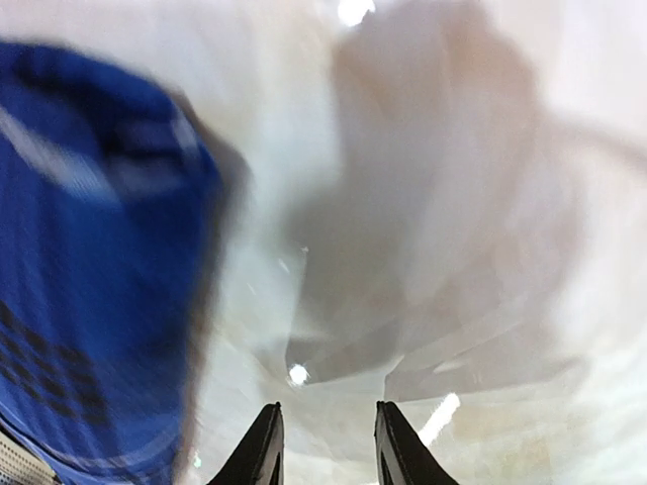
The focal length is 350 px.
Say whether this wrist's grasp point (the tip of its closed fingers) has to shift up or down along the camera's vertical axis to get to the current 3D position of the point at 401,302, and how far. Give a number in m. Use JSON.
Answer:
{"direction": "up", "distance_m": 0.038}

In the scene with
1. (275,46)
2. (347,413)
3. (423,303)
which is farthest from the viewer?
(347,413)

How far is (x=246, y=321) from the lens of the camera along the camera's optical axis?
9.3cm

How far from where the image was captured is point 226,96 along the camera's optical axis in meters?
0.06

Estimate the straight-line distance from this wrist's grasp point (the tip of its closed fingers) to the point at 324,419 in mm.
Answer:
20

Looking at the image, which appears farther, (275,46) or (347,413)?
(347,413)

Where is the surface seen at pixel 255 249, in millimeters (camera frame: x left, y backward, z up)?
(16, -80, -2)

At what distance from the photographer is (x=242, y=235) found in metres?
0.08

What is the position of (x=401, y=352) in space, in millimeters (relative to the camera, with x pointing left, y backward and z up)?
(-21, -88, -30)

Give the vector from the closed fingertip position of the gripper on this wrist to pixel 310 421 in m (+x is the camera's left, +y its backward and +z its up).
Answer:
(0.006, -0.020, -0.012)

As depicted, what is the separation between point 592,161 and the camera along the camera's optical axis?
0.06 metres

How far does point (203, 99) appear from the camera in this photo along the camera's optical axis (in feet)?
0.21

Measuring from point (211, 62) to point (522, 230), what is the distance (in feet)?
0.24

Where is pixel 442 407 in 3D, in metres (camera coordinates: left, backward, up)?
(-0.037, -0.097, -0.053)

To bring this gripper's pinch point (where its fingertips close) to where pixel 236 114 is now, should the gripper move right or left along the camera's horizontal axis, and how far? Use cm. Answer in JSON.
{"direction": "left", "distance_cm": 1.9}

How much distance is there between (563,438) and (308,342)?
0.11 metres

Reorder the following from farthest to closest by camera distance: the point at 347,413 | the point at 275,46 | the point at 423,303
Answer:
1. the point at 347,413
2. the point at 423,303
3. the point at 275,46

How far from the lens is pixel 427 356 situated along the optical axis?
0.09m

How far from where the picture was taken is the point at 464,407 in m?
0.10

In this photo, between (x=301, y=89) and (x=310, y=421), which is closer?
(x=301, y=89)

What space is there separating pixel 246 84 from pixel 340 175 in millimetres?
26

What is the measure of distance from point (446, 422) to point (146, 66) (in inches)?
5.29

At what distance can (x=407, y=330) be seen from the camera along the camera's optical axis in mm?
84

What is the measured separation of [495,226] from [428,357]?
4.1 centimetres

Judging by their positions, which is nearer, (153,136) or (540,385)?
(153,136)

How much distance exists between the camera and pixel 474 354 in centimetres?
8.4

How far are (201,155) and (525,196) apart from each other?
0.07 m
